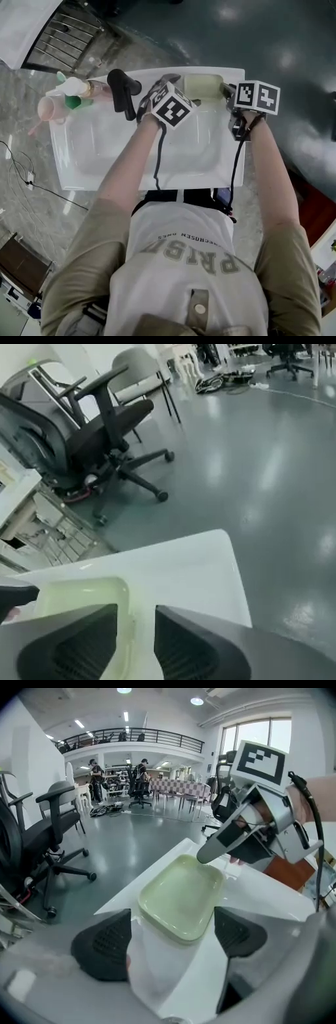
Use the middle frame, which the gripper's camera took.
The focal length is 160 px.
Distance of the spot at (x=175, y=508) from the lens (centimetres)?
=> I'd estimate 81.9 centimetres.
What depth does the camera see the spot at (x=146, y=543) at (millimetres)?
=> Roughly 735 millimetres from the viewpoint.
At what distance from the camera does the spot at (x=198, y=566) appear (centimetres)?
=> It's roughly 12.9 centimetres from the lens.
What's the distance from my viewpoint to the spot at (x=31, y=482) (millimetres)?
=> It's roughly 576 millimetres from the lens.
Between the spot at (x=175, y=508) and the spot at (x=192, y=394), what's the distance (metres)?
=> The distance is about 2.079 metres.
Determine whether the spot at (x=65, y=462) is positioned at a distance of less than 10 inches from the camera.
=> no
